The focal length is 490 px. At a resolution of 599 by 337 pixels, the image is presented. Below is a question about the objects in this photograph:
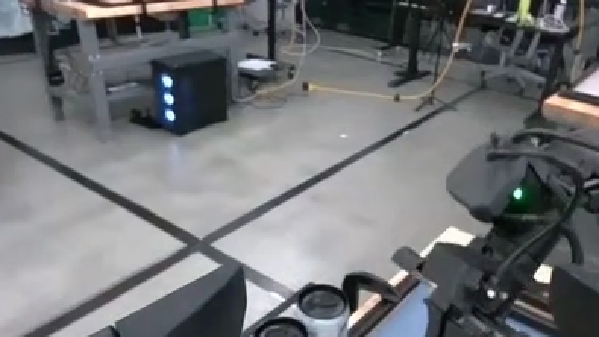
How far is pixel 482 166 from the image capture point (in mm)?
433

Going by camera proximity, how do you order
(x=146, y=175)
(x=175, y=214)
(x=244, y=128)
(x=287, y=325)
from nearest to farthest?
(x=287, y=325), (x=175, y=214), (x=146, y=175), (x=244, y=128)

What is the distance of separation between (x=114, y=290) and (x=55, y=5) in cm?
195.0

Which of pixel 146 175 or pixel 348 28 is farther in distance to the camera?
pixel 348 28

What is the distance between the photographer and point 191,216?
248.4 centimetres

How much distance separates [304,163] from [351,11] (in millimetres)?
3126

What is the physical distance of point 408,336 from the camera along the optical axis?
0.76m

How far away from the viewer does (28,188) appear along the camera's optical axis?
2.67 metres

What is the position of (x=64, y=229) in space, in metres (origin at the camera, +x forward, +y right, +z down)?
(2.338, -1.062, 0.284)

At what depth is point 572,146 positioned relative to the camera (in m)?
0.45

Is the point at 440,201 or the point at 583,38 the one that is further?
the point at 583,38

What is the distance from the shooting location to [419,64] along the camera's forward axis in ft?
16.94

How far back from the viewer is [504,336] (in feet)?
1.36

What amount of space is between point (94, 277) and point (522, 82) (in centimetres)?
416.7

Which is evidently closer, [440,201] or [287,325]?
[287,325]

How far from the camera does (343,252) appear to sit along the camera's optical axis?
7.317ft

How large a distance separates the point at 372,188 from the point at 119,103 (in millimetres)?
1885

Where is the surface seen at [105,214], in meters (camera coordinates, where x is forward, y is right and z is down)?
(2.474, -0.930, 0.228)

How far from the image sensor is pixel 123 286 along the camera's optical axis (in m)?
1.98

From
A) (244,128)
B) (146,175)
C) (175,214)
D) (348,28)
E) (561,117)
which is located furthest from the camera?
(348,28)

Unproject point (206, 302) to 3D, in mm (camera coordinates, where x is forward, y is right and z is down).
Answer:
(86, -16, 23)

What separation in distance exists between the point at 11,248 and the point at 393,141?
2357mm

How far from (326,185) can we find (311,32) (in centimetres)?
344.7
